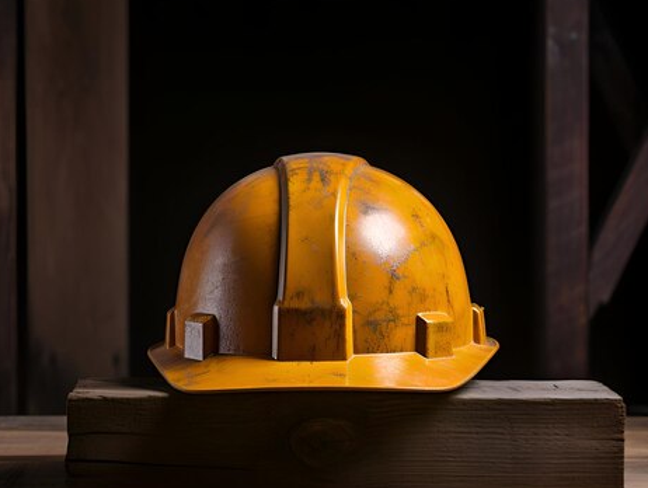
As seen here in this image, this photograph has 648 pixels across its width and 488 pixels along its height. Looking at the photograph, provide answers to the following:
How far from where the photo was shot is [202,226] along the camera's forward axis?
2.66 meters

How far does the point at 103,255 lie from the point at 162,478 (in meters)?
1.54

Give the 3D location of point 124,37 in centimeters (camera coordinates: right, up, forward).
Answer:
(-69, 71, 386)

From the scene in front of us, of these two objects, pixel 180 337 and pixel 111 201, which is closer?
pixel 180 337

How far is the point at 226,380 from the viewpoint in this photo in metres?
2.35

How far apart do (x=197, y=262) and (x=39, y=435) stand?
1.04 m

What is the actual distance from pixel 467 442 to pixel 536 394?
188 millimetres

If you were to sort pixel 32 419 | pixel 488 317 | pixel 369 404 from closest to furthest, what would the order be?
1. pixel 369 404
2. pixel 32 419
3. pixel 488 317

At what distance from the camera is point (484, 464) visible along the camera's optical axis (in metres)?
2.43

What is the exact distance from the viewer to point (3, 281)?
12.4ft

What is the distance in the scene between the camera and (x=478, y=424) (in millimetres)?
2410

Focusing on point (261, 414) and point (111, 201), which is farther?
point (111, 201)

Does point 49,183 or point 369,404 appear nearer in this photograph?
point 369,404

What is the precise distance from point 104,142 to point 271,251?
1.54 m

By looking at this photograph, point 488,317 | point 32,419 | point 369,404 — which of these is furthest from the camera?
point 488,317

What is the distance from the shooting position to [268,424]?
241 centimetres

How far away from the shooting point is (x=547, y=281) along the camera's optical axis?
3.83m

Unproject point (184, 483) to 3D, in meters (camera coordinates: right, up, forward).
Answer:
(-0.30, -0.52, 2.42)

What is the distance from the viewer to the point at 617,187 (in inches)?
155

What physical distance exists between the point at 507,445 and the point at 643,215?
1.73m

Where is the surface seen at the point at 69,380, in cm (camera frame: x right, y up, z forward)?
(-88, -47, 384)

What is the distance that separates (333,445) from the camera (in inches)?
94.7

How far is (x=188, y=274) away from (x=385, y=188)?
51 cm
